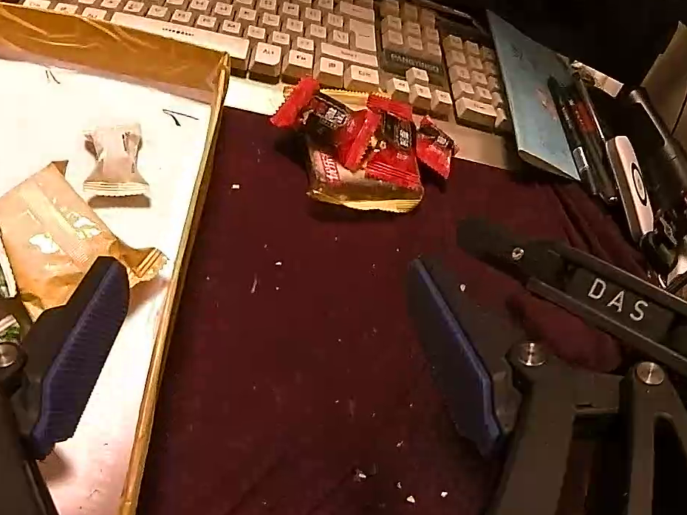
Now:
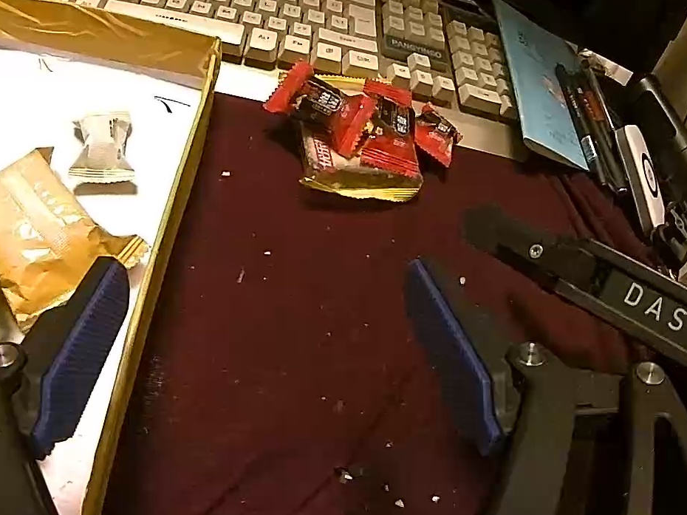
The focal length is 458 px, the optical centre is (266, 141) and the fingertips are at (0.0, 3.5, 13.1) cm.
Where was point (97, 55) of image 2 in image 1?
[105, 68]
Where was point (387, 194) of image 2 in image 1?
[390, 206]
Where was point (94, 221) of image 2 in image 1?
[114, 234]
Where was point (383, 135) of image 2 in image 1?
[387, 149]
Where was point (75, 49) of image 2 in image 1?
[83, 61]
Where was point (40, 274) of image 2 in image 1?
[63, 287]
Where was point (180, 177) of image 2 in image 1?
[198, 191]
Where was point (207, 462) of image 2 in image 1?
[227, 465]
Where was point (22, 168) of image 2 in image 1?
[39, 182]
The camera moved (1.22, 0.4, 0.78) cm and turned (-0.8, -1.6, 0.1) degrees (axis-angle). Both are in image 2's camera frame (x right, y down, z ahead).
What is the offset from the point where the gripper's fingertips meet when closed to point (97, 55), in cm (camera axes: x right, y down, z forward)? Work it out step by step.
Same point in image 1: (105, 68)
Lens distortion: too large to triangulate
Depth ≈ 29.2 cm
Right of the camera ≈ -11.5 cm
Down from the camera ≈ -5.8 cm
Offset = (right, down, depth) - fingertips = (-11.5, -5.8, 29.2) - (0.0, 3.5, 13.1) = (-11.5, -9.3, 16.1) cm
Would closing now pinch that exact spot? no
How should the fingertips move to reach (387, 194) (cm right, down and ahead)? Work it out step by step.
Same point in image 1: (390, 206)
Lens distortion: small
Corrected for the turn = (390, 206) rotated by (0.8, 1.6, -0.1) degrees = (404, 200)
Disparity in x = 404 - 387 = 17 px
Pixels from centre = 404 - 266 = 138 px
Depth = (focal length * move right - pixels from centre * move ahead) / disparity = (458 * 1.22 - 138 * 0.78) / 17 = (558.76 - 107.64) / 17 = 451.12 / 17 = 26.5 cm
Right of the camera ≈ 7.2 cm
Down from the camera ≈ 3.2 cm
Offset = (right, down, depth) - fingertips = (7.2, 3.2, 26.5) - (0.0, 3.5, 13.1) = (7.2, -0.3, 13.4) cm
Would closing now pinch that exact spot? no
